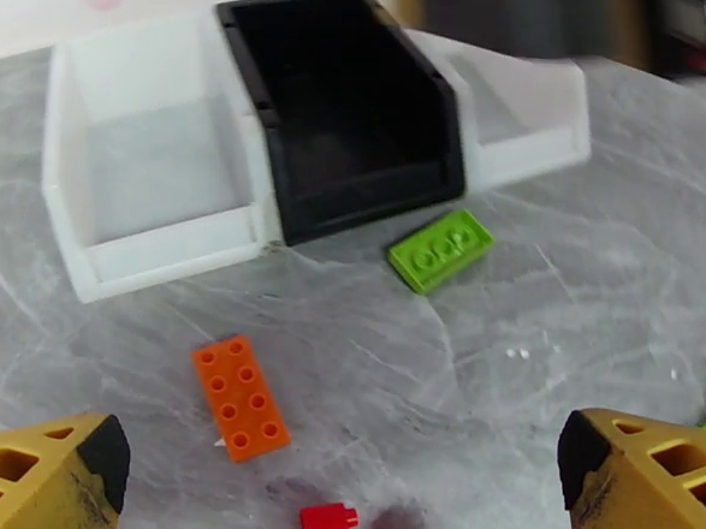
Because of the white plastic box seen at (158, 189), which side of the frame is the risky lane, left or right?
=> Left.
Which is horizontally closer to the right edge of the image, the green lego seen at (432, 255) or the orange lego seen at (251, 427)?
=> The green lego.
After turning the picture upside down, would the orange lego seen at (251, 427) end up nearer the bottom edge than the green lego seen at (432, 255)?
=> No.
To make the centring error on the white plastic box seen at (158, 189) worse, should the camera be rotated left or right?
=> Right.
